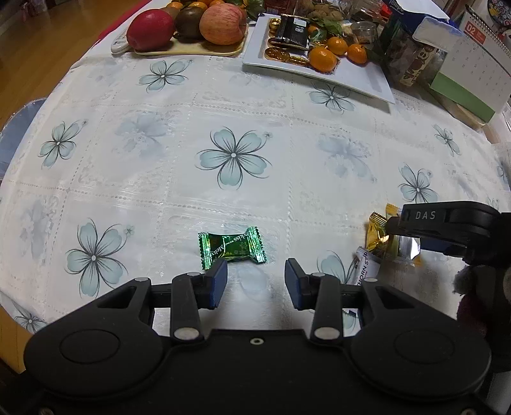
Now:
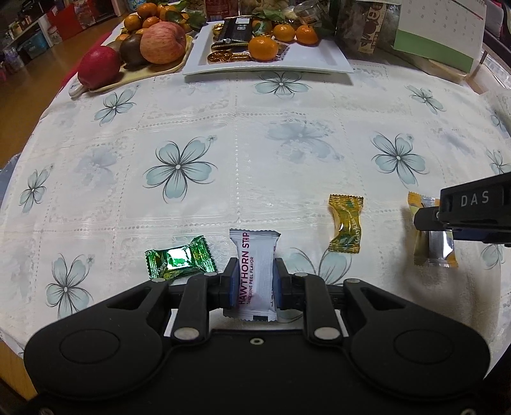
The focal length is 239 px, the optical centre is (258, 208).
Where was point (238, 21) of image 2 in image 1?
[296, 21]
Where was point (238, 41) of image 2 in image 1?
[296, 43]
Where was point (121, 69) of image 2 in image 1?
[172, 38]
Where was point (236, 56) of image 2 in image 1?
[294, 59]
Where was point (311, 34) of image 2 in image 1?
[362, 55]
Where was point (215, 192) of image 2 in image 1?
[269, 187]
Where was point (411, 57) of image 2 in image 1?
[442, 98]
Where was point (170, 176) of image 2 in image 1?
[225, 162]
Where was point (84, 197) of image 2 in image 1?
[126, 164]
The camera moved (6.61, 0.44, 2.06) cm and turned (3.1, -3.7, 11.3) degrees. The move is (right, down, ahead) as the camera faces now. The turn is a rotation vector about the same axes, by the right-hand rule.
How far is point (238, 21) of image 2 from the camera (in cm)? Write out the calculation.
Same point in image 1: (296, 21)
Lens distortion: too large to triangulate
Depth by eye ≈ 36.0 cm
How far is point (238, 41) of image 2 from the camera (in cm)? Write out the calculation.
Same point in image 1: (296, 43)
Lens distortion: too large to triangulate
Depth by eye ≈ 32.7 cm
